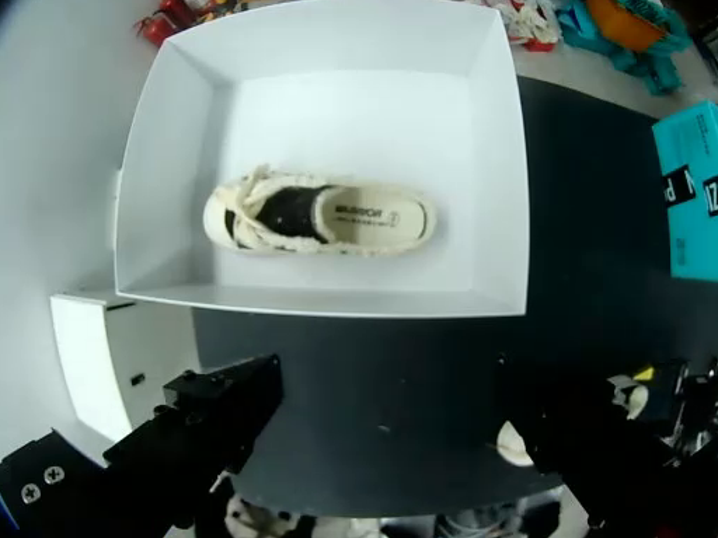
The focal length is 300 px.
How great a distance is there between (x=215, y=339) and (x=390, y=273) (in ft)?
0.833

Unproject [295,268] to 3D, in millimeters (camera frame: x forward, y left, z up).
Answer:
(353, 77, 0)

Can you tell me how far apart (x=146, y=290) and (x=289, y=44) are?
1.081ft

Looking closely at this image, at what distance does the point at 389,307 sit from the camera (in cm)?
23.6

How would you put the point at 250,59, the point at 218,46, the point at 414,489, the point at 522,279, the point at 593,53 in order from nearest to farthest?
the point at 522,279
the point at 218,46
the point at 250,59
the point at 414,489
the point at 593,53

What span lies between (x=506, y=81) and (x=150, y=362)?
1.170 m

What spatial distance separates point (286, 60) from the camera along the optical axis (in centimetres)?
31.0

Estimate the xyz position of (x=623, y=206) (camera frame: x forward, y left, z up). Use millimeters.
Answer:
(308, -397, 91)

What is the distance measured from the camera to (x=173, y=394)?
67mm

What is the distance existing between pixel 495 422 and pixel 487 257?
240 mm

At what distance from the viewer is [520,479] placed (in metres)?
0.340

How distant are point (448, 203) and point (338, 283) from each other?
0.160m

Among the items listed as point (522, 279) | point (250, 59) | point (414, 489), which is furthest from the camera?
point (414, 489)

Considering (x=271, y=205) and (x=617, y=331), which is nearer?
(x=271, y=205)

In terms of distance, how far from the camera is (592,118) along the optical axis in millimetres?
304

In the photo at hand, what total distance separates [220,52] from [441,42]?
0.273 metres

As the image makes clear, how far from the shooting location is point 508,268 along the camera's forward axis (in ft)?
0.743

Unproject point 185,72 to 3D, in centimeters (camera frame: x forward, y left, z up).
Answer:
(27.5, 23.6, 25.1)

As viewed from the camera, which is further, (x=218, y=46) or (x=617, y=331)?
(x=617, y=331)

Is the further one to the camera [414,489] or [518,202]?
[414,489]

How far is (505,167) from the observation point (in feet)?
0.745

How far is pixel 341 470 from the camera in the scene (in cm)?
36.3

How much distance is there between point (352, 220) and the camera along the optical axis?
1.062ft
